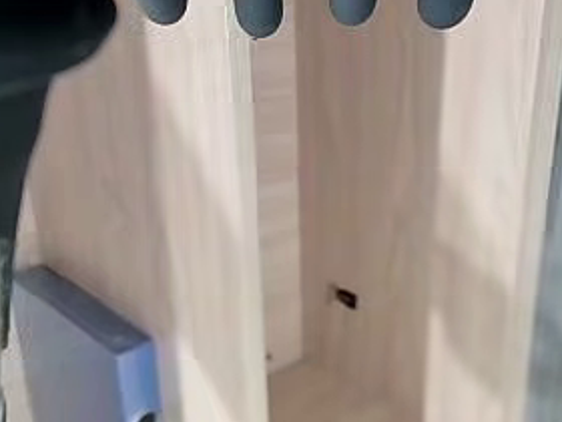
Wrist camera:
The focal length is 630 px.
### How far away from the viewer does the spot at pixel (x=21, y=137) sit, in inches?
2.3 inches

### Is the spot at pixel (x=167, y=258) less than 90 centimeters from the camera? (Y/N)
Y

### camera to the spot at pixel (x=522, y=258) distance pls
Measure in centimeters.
71.6 centimeters

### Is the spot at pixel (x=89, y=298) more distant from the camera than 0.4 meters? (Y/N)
Y

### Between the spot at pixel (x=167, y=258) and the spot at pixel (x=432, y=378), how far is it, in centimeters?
46.9 centimeters

